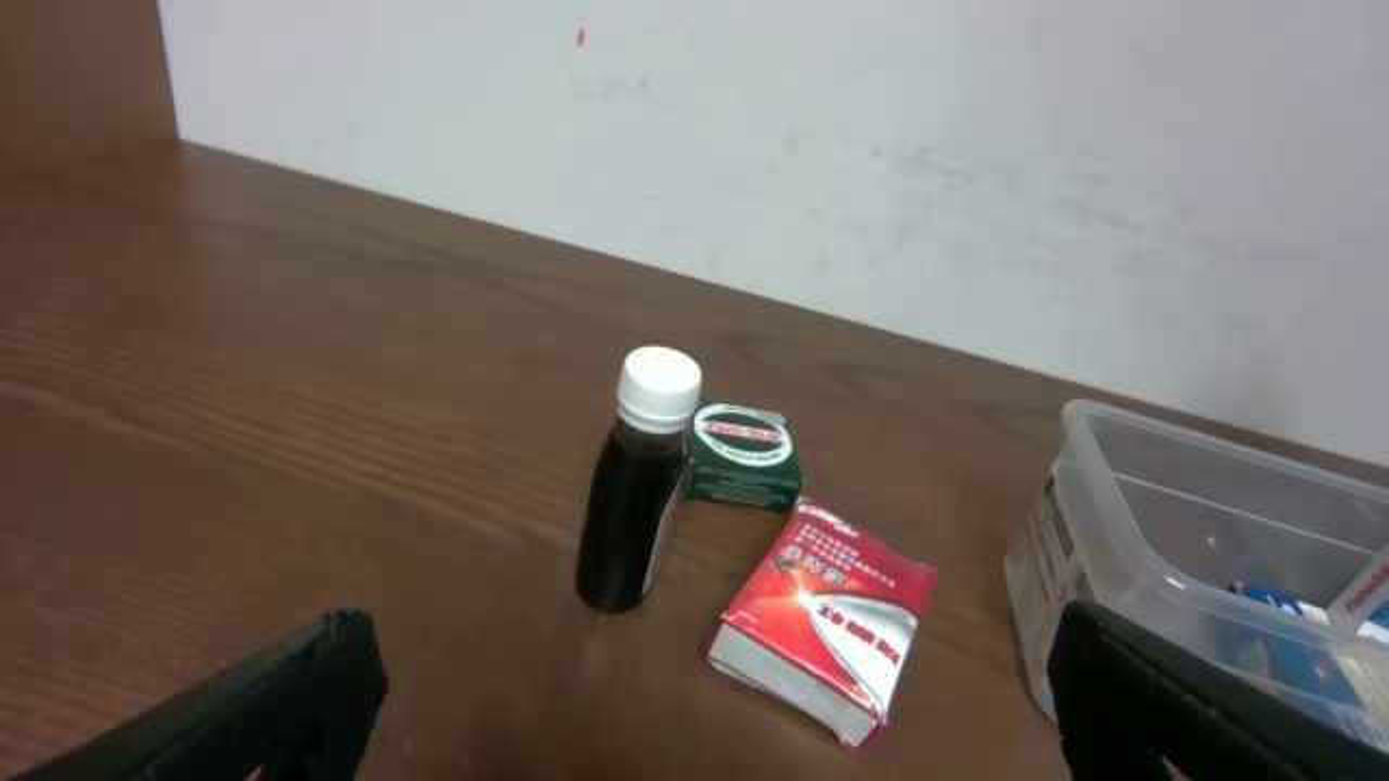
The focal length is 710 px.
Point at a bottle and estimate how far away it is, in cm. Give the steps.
Position in the image: (639, 474)
Endpoints: (595, 469), (681, 491)
Span in pixels = sqrt((681 - 595)^2 + (491 - 469)^2) = 89 px
Real span ≈ 3.5 cm
Distance from the camera = focal length * real span / span in pixels = 710 * 3.5 / 89 = 27.9 cm
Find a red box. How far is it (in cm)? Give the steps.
Position in the image: (817, 628)
Endpoints: (750, 575), (902, 663)
Span in pixels = sqrt((902 - 750)^2 + (663 - 575)^2) = 176 px
Real span ≈ 6.7 cm
Distance from the camera = focal length * real span / span in pixels = 710 * 6.7 / 176 = 27.0 cm
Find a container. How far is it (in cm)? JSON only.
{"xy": [1179, 517], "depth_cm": 32.2}
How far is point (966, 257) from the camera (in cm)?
57.9
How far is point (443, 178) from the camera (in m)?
0.618
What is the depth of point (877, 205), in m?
0.569
